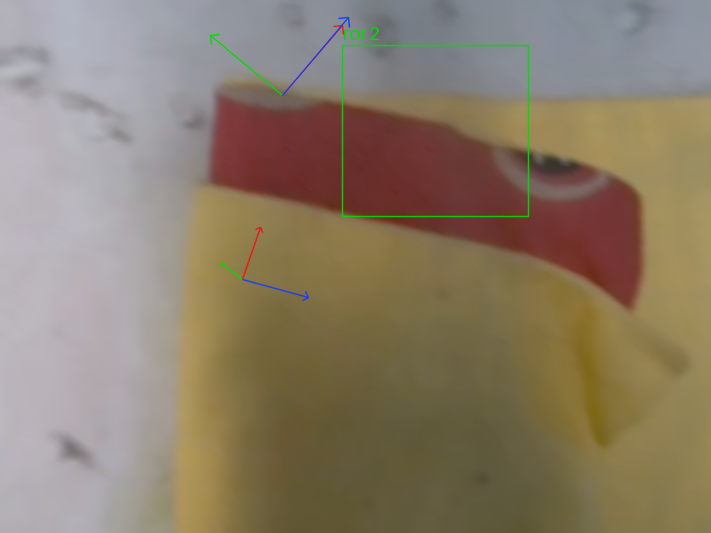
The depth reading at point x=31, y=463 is 8.4 cm.
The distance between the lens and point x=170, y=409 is 9.4 cm.
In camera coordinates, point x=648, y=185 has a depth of 13.7 cm.
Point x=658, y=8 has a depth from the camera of 14.4 cm.
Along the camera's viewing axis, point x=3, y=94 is 8.7 cm out.
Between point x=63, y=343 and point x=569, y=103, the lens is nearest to point x=63, y=343.
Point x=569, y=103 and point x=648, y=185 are 2.0 cm apart.
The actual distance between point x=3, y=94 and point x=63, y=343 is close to 3.2 cm.
